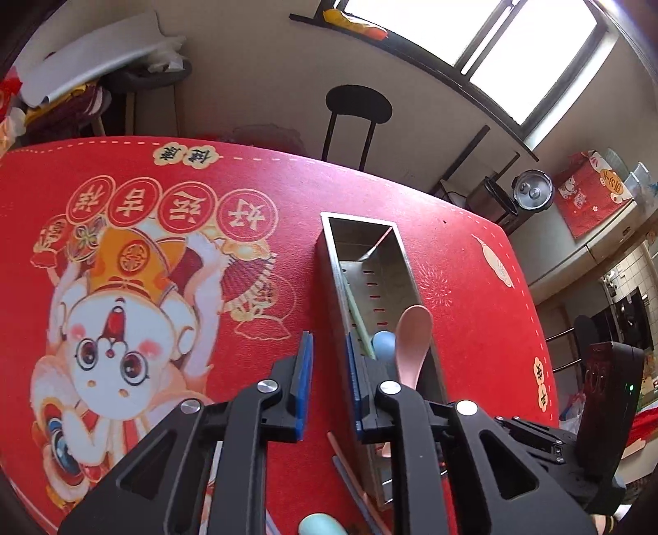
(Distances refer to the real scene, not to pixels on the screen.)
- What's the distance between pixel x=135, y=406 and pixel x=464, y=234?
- 548 millimeters
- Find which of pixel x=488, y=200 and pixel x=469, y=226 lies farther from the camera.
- pixel x=488, y=200
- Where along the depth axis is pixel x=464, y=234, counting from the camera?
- 437 millimeters
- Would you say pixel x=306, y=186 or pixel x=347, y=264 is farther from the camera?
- pixel x=306, y=186
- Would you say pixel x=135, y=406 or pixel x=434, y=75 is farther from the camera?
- pixel x=434, y=75
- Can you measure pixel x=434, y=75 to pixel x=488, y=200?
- 643 millimeters
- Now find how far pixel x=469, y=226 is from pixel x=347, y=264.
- 338 millimeters
